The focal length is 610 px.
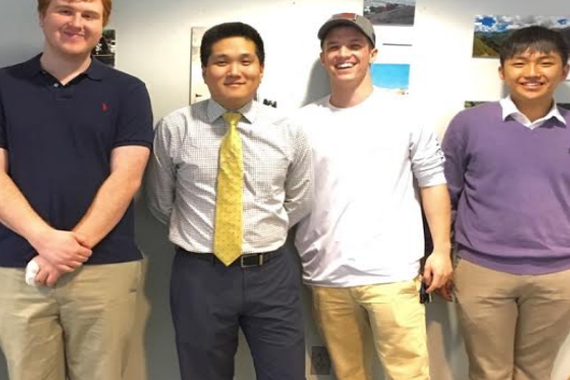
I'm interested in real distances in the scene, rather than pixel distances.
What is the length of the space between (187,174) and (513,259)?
1172 mm

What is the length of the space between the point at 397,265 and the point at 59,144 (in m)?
1.20

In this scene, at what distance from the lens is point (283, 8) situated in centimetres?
228

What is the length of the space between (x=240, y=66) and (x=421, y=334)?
111 centimetres

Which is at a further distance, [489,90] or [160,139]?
[489,90]

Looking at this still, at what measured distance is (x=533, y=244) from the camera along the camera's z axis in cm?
221

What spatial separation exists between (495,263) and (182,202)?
3.68 feet

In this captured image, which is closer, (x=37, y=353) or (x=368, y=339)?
(x=37, y=353)

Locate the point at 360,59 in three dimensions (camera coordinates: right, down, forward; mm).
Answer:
(254, -444, 2120)

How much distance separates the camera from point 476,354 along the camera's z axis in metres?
2.30

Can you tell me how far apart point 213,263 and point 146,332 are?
0.56 m

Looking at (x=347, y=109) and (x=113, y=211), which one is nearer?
(x=113, y=211)

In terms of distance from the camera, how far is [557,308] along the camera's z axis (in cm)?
224

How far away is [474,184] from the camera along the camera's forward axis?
7.41 ft

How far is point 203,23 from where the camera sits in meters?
2.24

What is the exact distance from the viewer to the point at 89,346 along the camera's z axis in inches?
75.2

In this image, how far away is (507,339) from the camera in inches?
89.7

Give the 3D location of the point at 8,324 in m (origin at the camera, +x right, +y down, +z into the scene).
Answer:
(-0.87, 0.42, 1.85)

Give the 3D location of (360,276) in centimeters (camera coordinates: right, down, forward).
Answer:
(26, 30, 217)

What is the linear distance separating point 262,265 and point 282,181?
0.93 feet

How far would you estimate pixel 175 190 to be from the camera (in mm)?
2057
